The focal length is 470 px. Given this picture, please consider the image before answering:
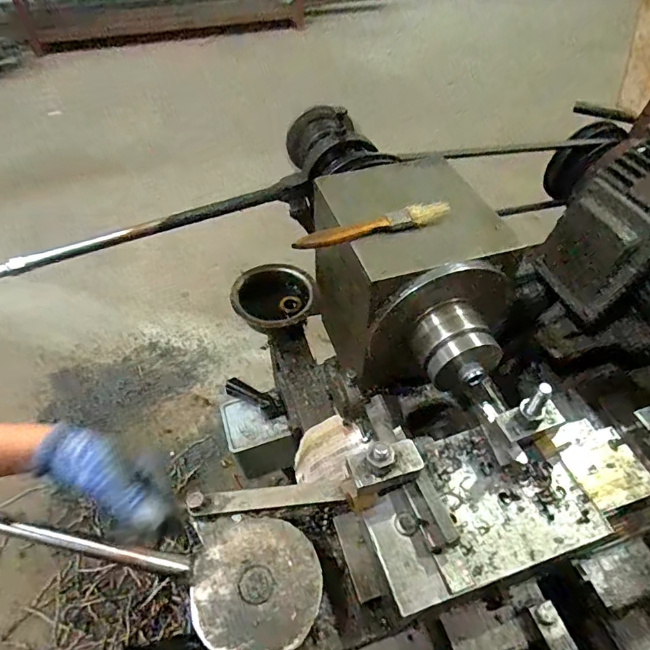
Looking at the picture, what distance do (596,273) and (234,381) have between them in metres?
0.51

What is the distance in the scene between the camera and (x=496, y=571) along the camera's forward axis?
0.34m

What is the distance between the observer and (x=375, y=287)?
405 mm

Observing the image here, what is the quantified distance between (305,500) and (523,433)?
185 mm

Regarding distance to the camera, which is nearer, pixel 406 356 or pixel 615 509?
pixel 615 509

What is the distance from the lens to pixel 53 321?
1780mm

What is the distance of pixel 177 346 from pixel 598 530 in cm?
149.8

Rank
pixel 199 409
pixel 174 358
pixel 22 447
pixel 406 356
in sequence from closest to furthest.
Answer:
pixel 22 447 < pixel 406 356 < pixel 199 409 < pixel 174 358

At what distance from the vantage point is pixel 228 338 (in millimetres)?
1690

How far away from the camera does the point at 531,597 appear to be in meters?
0.38

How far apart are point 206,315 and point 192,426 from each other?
0.48m

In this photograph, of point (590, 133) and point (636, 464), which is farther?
point (590, 133)

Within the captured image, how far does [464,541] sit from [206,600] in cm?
20.1

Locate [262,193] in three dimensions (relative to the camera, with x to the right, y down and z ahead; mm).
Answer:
(-84, -175, 627)

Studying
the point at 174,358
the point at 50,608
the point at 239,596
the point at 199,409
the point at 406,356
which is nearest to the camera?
the point at 239,596

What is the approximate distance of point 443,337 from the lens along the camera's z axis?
421 mm

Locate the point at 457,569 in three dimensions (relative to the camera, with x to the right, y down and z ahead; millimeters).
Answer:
(96, 176, 339)

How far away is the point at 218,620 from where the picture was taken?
34.6 centimetres

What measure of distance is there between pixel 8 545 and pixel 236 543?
1.16 meters

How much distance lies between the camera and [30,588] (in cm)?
114.8

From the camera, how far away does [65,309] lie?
179.5 centimetres

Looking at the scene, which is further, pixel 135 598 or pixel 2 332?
pixel 2 332

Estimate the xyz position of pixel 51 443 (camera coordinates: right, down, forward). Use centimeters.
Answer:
(-23.7, 10.3, 40.8)
